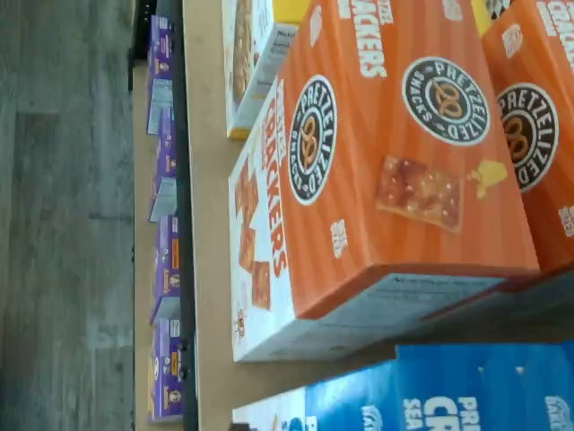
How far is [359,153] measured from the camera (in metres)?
0.20

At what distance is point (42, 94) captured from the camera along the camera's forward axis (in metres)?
1.17

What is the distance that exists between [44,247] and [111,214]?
0.461 feet

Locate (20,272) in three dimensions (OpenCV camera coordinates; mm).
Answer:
(-511, 88, 1014)

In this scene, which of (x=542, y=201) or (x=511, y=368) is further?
(x=542, y=201)

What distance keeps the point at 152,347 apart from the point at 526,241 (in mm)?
763

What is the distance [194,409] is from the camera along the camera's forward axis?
0.36 m

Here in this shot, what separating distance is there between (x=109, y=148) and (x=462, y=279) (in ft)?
3.55

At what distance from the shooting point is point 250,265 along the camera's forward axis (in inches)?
12.77

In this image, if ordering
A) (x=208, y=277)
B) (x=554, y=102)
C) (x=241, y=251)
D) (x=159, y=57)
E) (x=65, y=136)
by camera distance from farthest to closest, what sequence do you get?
(x=65, y=136) > (x=159, y=57) > (x=208, y=277) > (x=241, y=251) > (x=554, y=102)

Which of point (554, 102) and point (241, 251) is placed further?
point (241, 251)

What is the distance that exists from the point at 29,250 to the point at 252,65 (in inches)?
33.21

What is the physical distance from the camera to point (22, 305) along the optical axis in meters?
0.99

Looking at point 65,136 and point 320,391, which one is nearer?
point 320,391

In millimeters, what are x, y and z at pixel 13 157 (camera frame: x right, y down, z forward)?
(-563, -136, 1093)

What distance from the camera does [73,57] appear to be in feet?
4.01

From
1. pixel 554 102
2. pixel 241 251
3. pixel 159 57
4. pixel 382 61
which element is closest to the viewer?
pixel 382 61

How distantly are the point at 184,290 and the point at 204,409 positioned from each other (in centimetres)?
10.1

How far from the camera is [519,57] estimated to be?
27.8cm

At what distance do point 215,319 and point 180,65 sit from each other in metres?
0.23

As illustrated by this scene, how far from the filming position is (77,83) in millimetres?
1203

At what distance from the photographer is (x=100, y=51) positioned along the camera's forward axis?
125.0 centimetres

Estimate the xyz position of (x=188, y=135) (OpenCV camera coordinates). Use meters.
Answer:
(-0.083, -0.070, 0.424)
